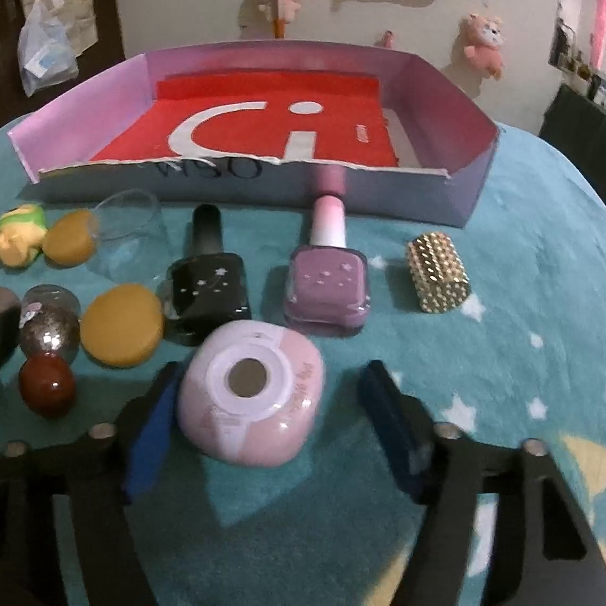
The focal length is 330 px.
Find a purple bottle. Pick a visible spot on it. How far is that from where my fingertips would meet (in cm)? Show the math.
Where the fingertips would meet: pixel (275, 373), depth ≈ 12.9 cm
Purple bottle: pixel (326, 299), depth ≈ 12.5 cm
Forward = object depth − fingertip depth = 12.5 − 12.9 = -0.4 cm
Right of the fingertips ≈ 2.0 cm
Down from the fingertips ≈ -3.0 cm
Straight-line distance = √(forward² + right² + down²) = √((-0.4)² + 2.0² + (-3.0)²) = 3.6 cm
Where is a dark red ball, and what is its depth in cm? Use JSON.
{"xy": [46, 378], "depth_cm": 10.0}
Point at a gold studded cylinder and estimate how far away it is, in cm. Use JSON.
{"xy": [439, 275], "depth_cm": 12.7}
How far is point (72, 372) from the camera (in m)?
0.124
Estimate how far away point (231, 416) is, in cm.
9.1
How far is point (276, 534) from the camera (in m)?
0.085
